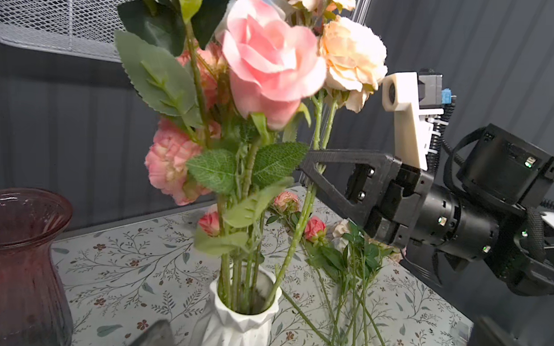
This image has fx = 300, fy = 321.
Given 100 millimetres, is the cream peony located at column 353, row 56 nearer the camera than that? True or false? false
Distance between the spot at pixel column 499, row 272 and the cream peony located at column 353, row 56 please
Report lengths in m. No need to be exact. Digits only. 0.24
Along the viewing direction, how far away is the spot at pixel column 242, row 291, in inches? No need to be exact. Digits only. 12
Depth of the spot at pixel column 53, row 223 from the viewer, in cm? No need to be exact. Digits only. 39
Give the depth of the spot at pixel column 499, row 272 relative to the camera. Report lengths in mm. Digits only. 267
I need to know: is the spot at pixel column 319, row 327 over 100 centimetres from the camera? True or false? false
